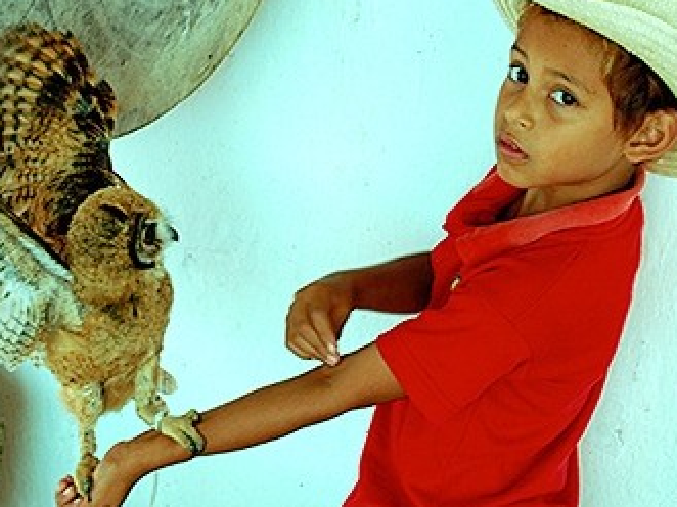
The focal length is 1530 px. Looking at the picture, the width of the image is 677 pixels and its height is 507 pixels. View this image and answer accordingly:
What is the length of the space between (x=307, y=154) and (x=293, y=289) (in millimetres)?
151

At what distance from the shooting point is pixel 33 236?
1.15 metres

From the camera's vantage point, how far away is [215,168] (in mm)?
1596

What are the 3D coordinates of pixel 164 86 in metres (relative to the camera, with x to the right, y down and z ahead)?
(-0.16, -0.16, 1.42)

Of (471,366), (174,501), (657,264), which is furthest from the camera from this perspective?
(174,501)

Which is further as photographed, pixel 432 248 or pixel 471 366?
pixel 432 248

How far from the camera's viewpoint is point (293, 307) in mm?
1347

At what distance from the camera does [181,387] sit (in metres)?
1.71

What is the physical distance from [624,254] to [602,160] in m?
0.10

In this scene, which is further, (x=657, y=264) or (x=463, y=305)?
(x=657, y=264)

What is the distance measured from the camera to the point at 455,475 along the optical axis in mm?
1303

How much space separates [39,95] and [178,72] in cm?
15

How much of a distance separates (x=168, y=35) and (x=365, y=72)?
194 millimetres

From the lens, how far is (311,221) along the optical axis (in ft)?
5.12

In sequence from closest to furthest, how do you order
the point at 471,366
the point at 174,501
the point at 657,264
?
the point at 471,366 < the point at 657,264 < the point at 174,501

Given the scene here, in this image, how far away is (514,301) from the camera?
117 cm

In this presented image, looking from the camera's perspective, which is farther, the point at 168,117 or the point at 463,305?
the point at 168,117

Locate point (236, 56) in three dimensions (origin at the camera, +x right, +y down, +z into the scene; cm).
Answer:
(-10, -20, 153)

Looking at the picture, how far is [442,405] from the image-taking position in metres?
1.18

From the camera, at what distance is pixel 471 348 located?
1161mm

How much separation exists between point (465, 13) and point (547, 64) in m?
0.28

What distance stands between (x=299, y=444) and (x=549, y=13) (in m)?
0.67

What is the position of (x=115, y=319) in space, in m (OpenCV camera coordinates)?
(-0.17, 0.05, 1.18)
